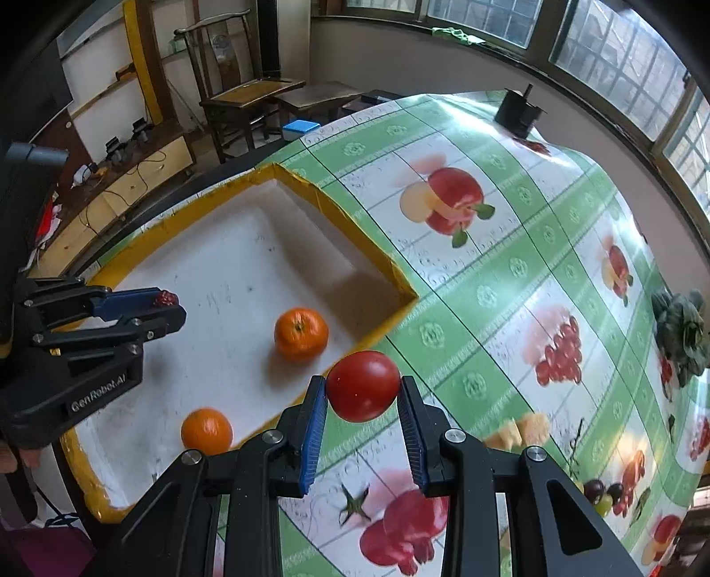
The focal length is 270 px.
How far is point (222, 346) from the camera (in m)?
0.187
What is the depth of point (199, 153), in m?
1.319
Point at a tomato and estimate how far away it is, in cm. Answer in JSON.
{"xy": [363, 386], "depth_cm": 10.7}
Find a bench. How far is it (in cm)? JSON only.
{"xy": [319, 95], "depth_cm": 93.7}
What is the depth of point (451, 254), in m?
0.235
